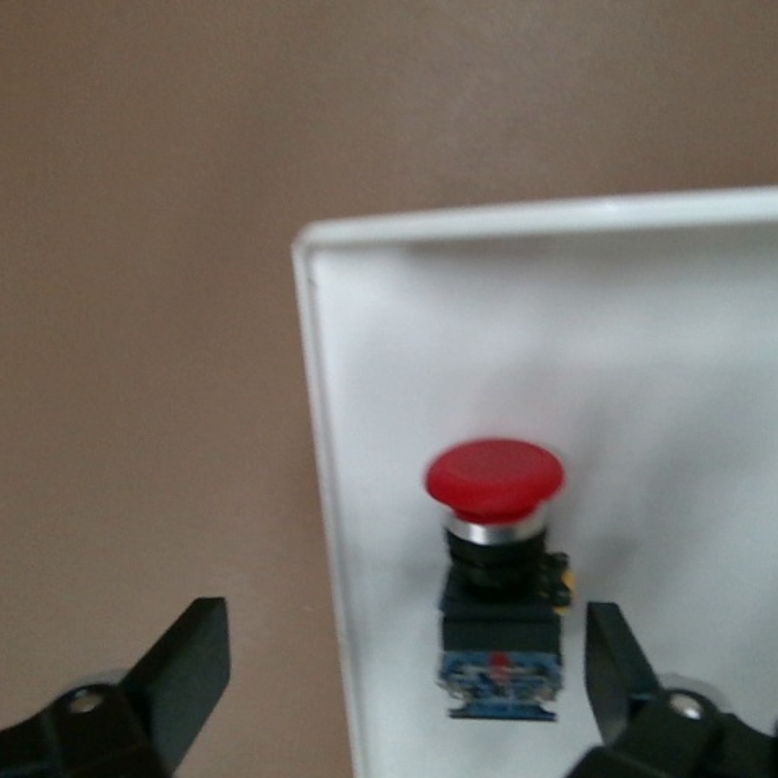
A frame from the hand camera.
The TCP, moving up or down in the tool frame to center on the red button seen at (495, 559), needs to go 0.8 cm up.
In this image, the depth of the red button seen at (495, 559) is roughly 18.4 cm.
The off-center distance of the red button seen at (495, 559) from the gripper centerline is 2.3 cm right.
